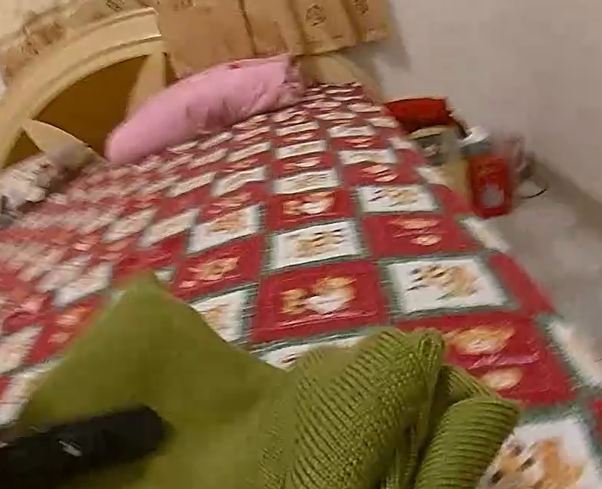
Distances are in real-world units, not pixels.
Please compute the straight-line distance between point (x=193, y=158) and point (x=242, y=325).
Best guess: 73.3 centimeters.

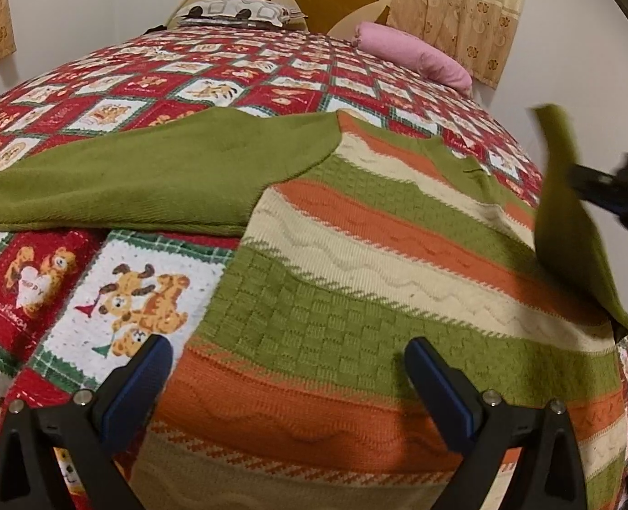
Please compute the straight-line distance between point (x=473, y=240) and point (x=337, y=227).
Best guess: 11.8 centimeters.

